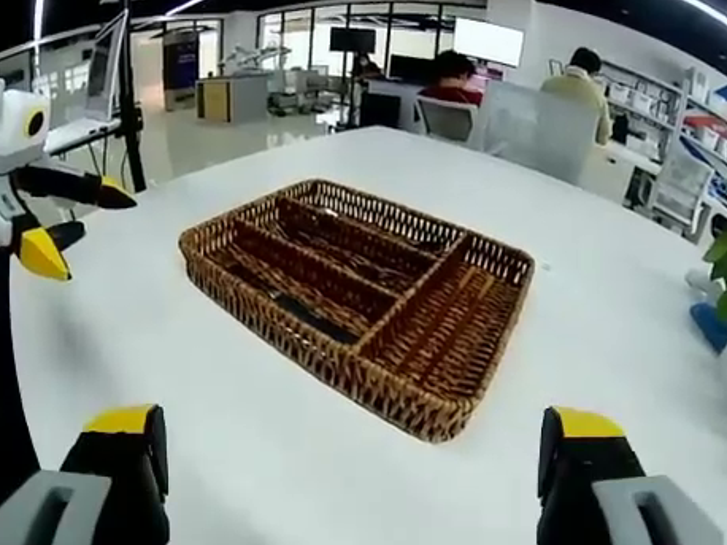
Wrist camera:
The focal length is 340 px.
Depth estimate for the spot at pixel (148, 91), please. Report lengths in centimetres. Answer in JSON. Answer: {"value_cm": 436.9}
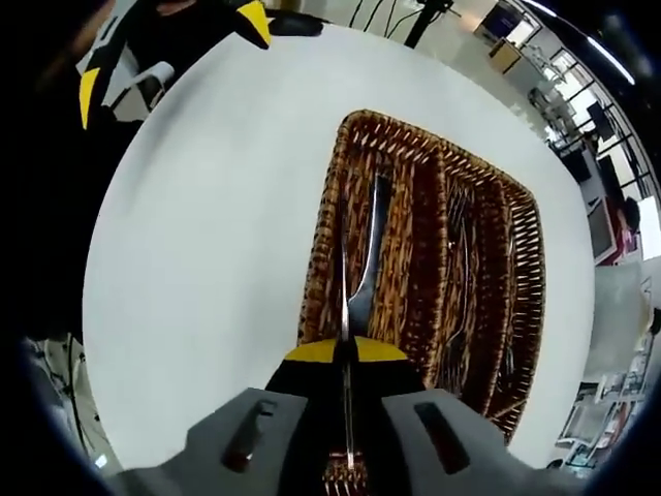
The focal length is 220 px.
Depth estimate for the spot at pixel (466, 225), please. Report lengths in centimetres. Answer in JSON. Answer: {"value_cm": 20.5}
